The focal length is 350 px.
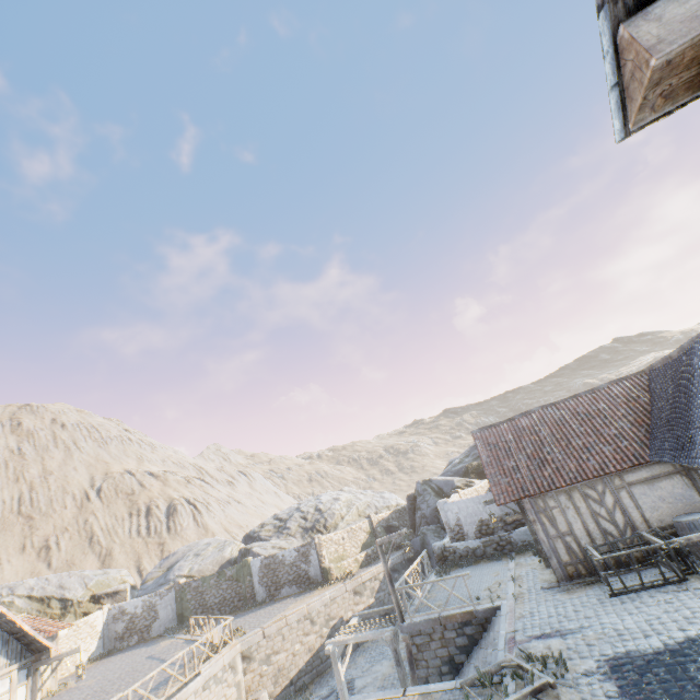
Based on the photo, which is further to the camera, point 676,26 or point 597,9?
point 597,9

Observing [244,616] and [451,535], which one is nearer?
[451,535]

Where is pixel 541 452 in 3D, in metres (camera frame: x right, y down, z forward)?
(7.92, 4.22, 14.44)

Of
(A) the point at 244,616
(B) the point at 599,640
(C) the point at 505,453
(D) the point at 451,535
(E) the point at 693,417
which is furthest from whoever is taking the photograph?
(A) the point at 244,616

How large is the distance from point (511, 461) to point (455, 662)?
7.54 meters

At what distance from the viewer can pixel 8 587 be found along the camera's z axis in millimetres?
28828

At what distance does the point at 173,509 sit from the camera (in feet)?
189

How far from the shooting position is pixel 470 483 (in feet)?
97.4

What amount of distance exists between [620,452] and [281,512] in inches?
1435

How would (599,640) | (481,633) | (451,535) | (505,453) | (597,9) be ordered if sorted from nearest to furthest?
1. (597,9)
2. (599,640)
3. (481,633)
4. (505,453)
5. (451,535)

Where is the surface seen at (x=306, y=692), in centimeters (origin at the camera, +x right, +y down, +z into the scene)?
(-224, 1779, 1816)

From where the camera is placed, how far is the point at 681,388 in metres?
11.0

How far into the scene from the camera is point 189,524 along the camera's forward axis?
55.7 meters

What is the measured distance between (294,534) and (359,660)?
15528 mm

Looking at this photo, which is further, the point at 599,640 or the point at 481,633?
the point at 481,633

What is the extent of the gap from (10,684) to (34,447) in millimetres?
75886

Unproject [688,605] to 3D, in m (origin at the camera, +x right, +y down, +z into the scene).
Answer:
(8.44, 6.37, 8.73)

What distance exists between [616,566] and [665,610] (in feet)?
10.7

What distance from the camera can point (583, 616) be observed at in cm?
982

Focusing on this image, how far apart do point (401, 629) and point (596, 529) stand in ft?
26.5

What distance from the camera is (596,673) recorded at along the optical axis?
293 inches

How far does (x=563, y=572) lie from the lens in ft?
40.4

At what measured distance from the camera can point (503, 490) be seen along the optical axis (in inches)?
546
